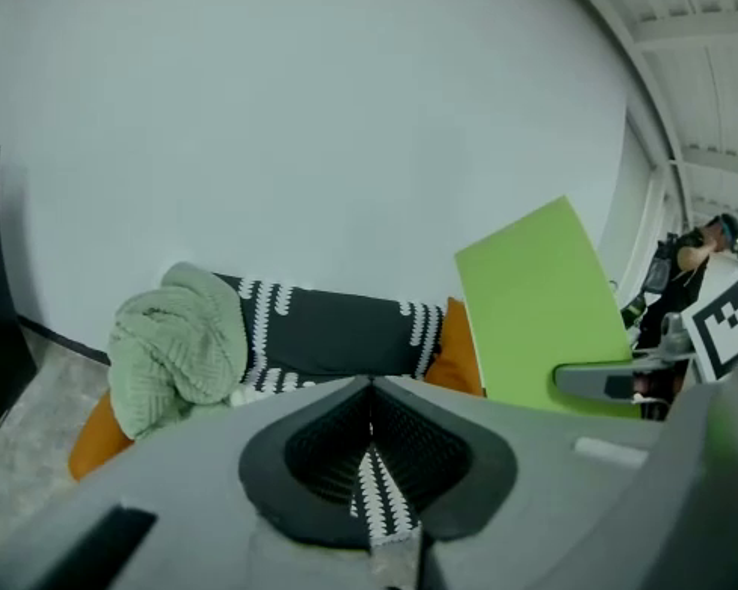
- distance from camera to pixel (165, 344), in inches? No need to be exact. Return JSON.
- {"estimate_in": 16}
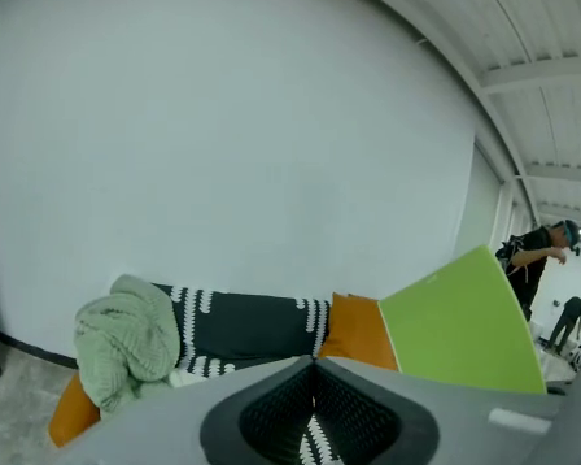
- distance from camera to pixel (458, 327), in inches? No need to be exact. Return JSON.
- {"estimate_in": 6}
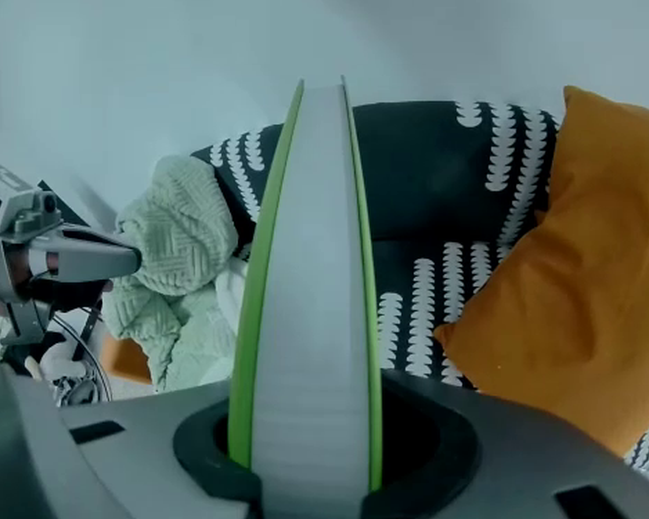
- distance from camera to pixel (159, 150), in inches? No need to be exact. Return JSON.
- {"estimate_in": 22}
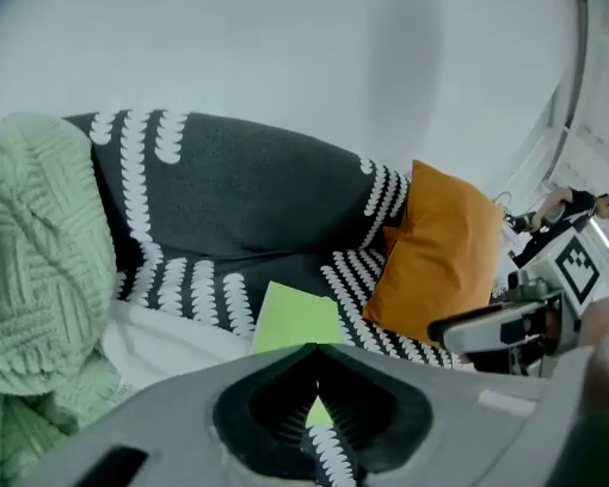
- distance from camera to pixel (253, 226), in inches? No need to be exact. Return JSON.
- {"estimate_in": 16}
